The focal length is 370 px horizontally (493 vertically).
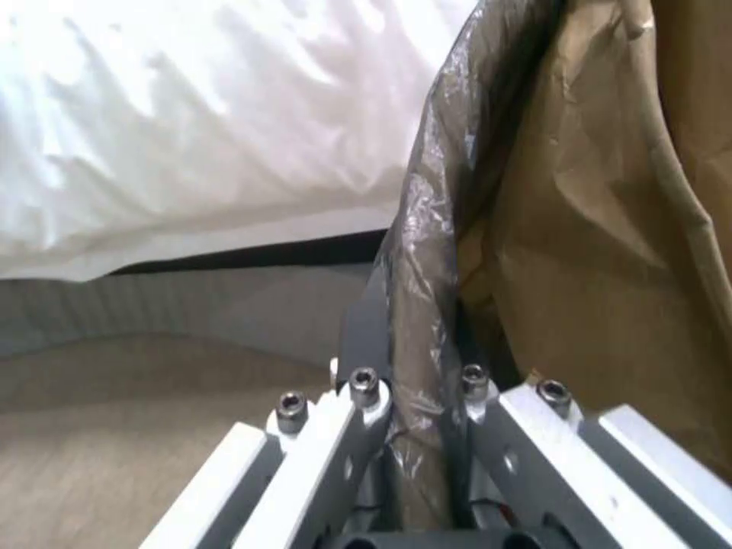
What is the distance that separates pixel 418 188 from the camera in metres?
0.124

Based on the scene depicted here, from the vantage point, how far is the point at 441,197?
4.79 inches
